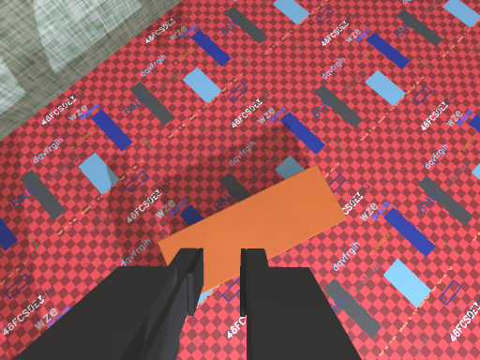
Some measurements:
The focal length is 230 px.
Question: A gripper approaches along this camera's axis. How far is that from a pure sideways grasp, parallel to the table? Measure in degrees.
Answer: 79

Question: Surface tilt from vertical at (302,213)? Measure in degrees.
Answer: 90

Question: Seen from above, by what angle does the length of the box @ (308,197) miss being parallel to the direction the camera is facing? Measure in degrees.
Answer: 63

